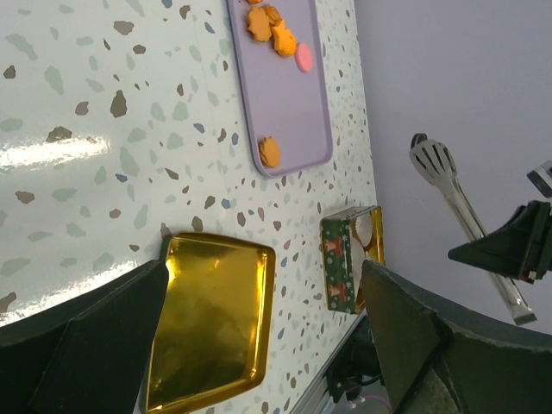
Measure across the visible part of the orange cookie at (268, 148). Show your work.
Real size ≈ 3.8 cm
Edge pixels: (265, 138), (274, 166)
Size in the image = sqrt((274 - 265)^2 + (166 - 138)^2) = 29 px
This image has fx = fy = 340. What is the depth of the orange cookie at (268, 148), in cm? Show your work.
Depth = focal length * real size / size in the image = 340 * 3.8 / 29 = 44.6 cm
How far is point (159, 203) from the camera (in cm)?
32.3
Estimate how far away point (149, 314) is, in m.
0.126
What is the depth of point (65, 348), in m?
0.076
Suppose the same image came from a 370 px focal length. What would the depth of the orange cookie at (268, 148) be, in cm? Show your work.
Depth = focal length * real size / size in the image = 370 * 3.8 / 29 = 48.5 cm
